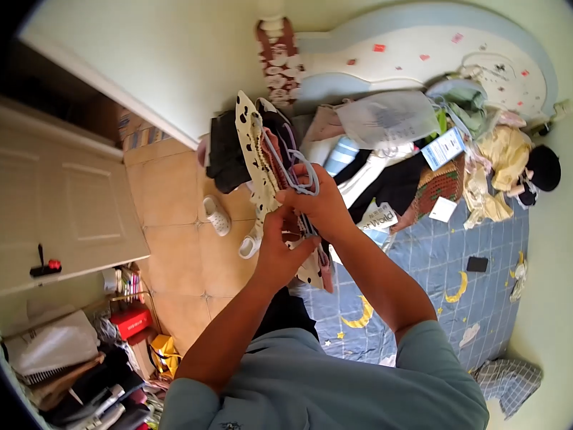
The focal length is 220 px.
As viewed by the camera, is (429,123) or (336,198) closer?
(336,198)

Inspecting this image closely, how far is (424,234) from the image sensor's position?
2.725 ft

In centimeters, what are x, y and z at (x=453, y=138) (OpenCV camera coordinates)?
(60.3, -28.6, 59.7)

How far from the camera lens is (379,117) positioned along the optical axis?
2.096 ft

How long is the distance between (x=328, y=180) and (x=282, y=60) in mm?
383

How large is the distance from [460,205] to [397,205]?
16.81 inches

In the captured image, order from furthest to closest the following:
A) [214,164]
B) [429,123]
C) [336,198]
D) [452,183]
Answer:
[214,164] > [452,183] > [429,123] > [336,198]

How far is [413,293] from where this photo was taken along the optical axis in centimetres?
30.4

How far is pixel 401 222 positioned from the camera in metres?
0.746

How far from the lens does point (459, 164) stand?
0.696m

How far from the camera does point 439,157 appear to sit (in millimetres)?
663

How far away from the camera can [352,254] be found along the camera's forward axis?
0.321 metres

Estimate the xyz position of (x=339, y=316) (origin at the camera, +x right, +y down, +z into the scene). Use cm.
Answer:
(22.1, 43.6, 86.0)

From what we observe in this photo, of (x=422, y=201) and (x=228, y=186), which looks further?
(x=228, y=186)

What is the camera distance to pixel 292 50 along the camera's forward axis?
17.65 inches

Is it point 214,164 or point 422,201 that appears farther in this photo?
point 214,164

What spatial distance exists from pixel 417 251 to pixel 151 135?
76.29 inches

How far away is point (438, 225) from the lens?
0.825m

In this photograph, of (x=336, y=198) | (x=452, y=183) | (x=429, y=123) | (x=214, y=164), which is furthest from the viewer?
(x=214, y=164)

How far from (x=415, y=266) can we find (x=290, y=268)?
766mm

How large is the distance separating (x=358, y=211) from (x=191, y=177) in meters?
1.168

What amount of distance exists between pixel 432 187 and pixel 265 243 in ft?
2.343

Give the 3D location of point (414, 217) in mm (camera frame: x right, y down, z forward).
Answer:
(484, 10, 737)
